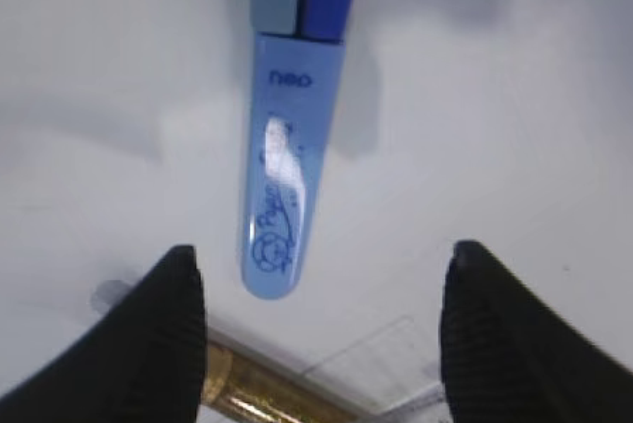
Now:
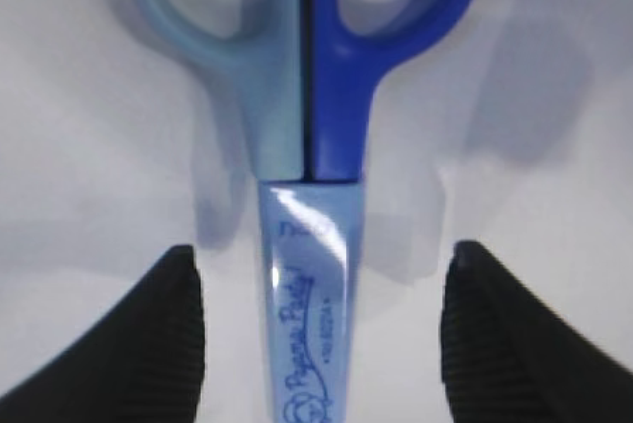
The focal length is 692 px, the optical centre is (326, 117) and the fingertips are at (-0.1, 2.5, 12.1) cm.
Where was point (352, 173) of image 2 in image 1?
[335, 34]
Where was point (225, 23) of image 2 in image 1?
out of view
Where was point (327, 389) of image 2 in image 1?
[291, 231]
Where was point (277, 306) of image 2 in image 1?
[258, 148]
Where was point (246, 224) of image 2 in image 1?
[240, 70]
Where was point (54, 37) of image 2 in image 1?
out of view
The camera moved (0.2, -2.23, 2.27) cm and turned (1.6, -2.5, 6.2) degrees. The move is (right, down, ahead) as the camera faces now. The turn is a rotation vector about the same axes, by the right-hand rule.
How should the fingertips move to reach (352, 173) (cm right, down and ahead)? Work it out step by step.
Same point in image 1: (335, 34)
Lens distortion: small
Corrected for the turn = (335, 34) rotated by (-1.6, 2.5, -6.2) degrees = (357, 51)
Disparity in y = 51 - 173 = -122 px
Pixels from centre = 51 - 117 = -66 px
Depth = (focal length * move down - pixels from centre * move ahead) / disparity = (692 * (-2.23) - (-66) * 2.27) / (-122) = (-1543.16 - (-149.82)) / (-122) = -1393.34 / (-122) = 11.4 cm
Right of the camera = (x - centre x) * depth / focal length = (352 - 326) * 11.4 / 692 = 0.4 cm
Down from the camera = (y - centre y) * depth / focal length = (173 - 117) * 11.4 / 692 = 0.9 cm
From the fingertips = (right, down, depth) - fingertips = (0.4, 0.9, 11.4) - (-0.1, 2.5, 12.1) = (0.5, -1.6, -0.7) cm
Is that point where the fingertips would close? maybe
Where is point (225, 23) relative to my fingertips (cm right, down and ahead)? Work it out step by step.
Same point in image 1: out of view, so can't triangulate
Estimated depth ≈ 10.9 cm
Right of the camera = (x - centre x) * depth / focal length = (225 - 326) * 10.9 / 692 = -1.6 cm
Down from the camera = (y - centre y) * depth / focal length = (23 - 117) * 10.9 / 692 = -1.5 cm
From the fingertips = (right, down, depth) - fingertips = (-1.6, -1.5, 10.9) - (-0.1, 2.5, 12.1) = (-1.5, -4.0, -1.2) cm
Is that point where the fingertips would close? no
